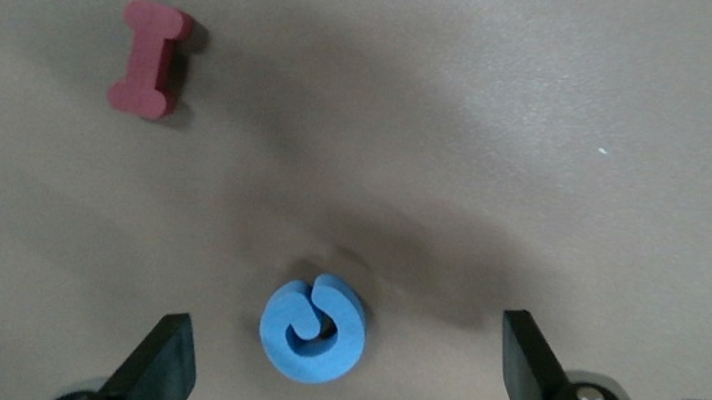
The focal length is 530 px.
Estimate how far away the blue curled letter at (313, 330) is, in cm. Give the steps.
Physical size: about 3.0 cm
Edge pixels: (302, 281), (325, 382)
Apparent size = sqrt((325 - 302)^2 + (382 - 281)^2) = 104 px
Depth = focal length * physical size / apparent size = 530 * 3.0 / 104 = 15.3 cm
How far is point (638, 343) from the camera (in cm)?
16.4
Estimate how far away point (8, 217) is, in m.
0.157
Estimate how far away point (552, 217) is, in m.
0.158
